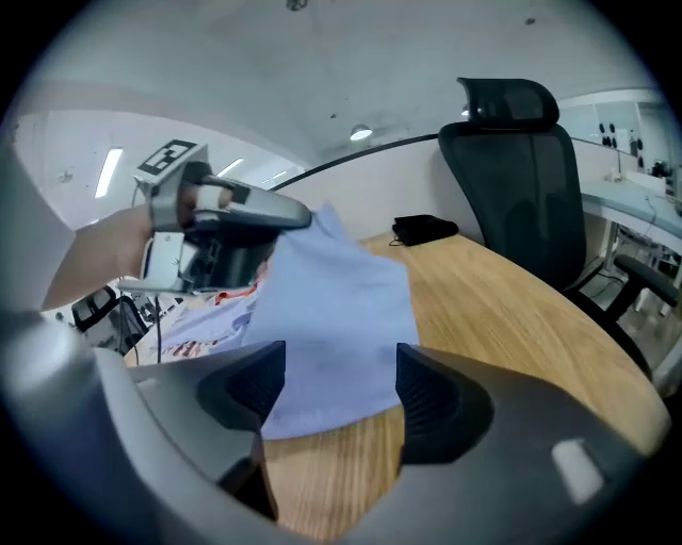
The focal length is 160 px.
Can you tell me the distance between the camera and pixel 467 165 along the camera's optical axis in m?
0.280

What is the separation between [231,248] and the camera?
14.4cm

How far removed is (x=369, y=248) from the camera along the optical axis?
0.406m

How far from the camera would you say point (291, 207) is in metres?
0.131

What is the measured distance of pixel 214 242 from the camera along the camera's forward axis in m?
0.133

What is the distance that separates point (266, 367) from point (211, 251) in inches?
5.25

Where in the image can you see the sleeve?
(336, 309)

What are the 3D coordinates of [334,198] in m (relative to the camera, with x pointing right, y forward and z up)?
(-0.026, 0.429, 0.195)

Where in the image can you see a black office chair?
(522, 181)

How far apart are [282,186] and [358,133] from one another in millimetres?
3146

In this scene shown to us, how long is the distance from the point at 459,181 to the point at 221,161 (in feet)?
14.130

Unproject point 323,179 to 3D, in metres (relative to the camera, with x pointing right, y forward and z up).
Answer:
(-0.055, 0.407, 0.243)

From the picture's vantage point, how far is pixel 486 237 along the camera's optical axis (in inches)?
11.49

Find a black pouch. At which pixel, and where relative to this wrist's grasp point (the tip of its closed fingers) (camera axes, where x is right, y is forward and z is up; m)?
(424, 227), offset (0.191, 0.232, 0.146)

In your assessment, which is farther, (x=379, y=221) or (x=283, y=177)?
(x=283, y=177)

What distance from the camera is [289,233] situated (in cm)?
14.0

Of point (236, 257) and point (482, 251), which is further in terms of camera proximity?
point (482, 251)

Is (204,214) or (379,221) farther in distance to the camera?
(379,221)

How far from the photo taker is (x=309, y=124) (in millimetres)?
2553

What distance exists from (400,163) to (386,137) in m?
4.459
